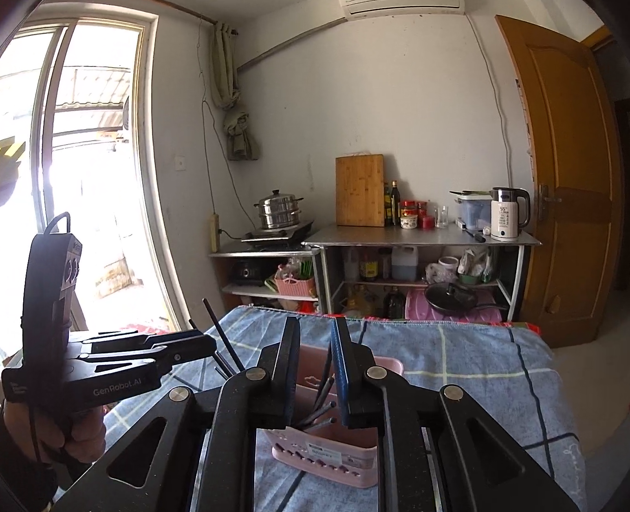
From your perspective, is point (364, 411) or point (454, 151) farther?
point (454, 151)

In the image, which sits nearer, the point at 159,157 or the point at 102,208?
the point at 159,157

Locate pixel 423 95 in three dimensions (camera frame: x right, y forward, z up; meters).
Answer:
(0.653, 1.185, 0.975)

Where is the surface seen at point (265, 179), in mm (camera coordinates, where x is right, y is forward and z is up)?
(-352, 1729, 551)

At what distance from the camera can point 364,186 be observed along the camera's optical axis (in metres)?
1.451

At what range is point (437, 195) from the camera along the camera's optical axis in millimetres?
1342

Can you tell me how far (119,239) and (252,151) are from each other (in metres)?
2.849

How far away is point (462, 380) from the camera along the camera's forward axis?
321mm

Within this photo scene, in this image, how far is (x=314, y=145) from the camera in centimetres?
154.0

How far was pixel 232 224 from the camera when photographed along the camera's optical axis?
164.9 centimetres

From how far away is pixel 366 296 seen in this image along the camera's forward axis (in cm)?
158.6

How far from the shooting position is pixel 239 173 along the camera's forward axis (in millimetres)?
1686

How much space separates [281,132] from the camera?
1584mm

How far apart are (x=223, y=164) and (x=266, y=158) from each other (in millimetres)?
319

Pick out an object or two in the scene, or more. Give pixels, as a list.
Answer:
- window (91, 172)

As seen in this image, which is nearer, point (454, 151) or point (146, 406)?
point (146, 406)

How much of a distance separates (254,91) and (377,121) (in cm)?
93.8

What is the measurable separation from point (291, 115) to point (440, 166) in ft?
3.368
